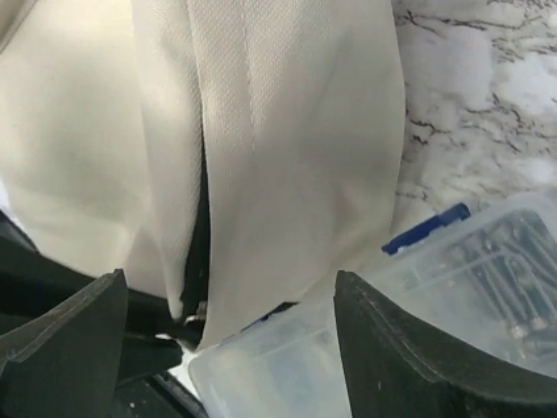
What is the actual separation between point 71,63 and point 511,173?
19.8 cm

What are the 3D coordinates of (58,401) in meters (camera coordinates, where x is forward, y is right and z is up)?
(0.094, -0.042, -0.036)

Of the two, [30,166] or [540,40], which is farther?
[30,166]

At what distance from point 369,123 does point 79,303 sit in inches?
4.50

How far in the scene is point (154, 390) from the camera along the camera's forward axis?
1.274 ft

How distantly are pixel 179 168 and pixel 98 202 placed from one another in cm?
15.1

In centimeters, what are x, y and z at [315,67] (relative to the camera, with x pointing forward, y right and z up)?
(15.1, 1.0, 4.1)

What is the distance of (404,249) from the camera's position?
18.9 cm

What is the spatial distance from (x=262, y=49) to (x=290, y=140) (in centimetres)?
2.9

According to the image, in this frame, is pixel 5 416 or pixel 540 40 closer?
pixel 5 416

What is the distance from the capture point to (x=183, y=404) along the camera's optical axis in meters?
0.374

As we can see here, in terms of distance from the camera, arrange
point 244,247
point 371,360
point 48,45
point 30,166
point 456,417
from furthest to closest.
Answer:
point 30,166
point 48,45
point 244,247
point 371,360
point 456,417

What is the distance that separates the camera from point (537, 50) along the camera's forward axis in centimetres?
18.7

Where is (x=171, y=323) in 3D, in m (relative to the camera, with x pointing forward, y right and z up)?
(0.192, -0.040, -0.043)

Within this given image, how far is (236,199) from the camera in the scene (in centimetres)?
15.3

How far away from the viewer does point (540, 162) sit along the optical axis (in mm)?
194

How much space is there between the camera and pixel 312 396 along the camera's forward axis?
28.0 cm

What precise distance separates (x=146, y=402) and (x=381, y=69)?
328 mm

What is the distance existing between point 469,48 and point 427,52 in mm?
16

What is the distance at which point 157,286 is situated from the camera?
0.787 ft

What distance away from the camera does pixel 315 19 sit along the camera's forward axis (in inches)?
5.71

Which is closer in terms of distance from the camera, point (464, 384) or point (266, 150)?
point (464, 384)

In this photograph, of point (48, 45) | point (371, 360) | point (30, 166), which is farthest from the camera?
point (30, 166)
